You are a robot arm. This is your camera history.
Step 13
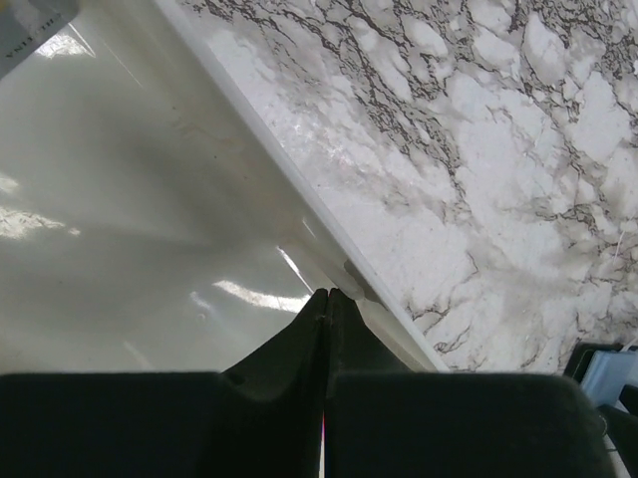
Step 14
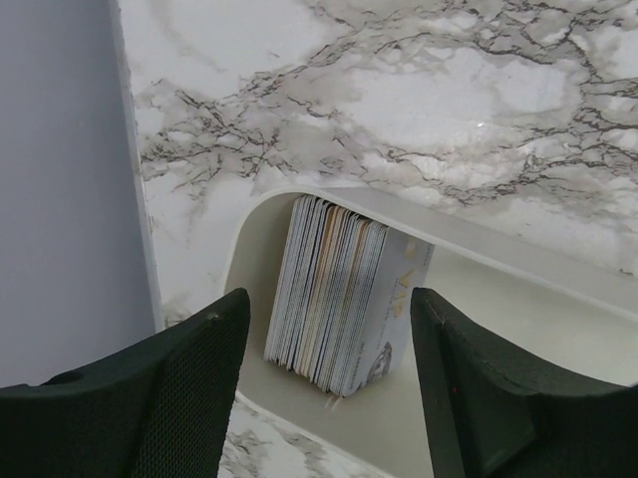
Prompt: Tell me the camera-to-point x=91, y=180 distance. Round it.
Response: Looks like 12 in.

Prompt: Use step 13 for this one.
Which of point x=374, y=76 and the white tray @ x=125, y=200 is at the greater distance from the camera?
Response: Point x=374, y=76 is further.

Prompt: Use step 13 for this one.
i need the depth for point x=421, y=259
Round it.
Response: Somewhere near 8 in.

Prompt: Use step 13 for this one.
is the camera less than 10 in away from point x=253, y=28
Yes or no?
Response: yes

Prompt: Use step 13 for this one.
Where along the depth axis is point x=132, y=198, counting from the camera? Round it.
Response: About 6 in.

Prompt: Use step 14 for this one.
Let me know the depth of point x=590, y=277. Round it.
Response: 7 in.

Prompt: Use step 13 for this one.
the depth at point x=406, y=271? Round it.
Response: Its depth is about 8 in.

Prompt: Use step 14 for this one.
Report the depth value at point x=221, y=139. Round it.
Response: Estimated at 11 in.

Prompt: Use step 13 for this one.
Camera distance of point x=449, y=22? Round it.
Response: Looks like 7 in.

